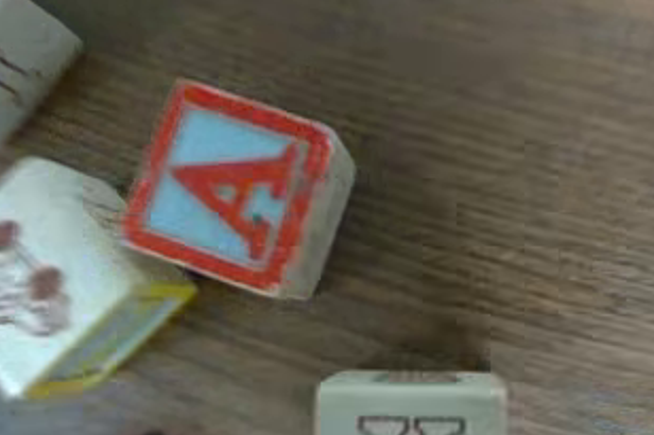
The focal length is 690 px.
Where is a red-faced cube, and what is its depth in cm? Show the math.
Location: (241, 196)
Endpoints: (212, 274), (271, 106)
Span in pixels = √((271 - 212)² + (274 - 106)²) = 178 px
Real span ≈ 3.1 cm
Distance = focal length · real span / span in pixels = 690 · 3.1 / 178 = 12.0 cm
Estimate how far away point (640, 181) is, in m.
0.147
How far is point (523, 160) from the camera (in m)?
0.149
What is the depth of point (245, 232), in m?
0.119
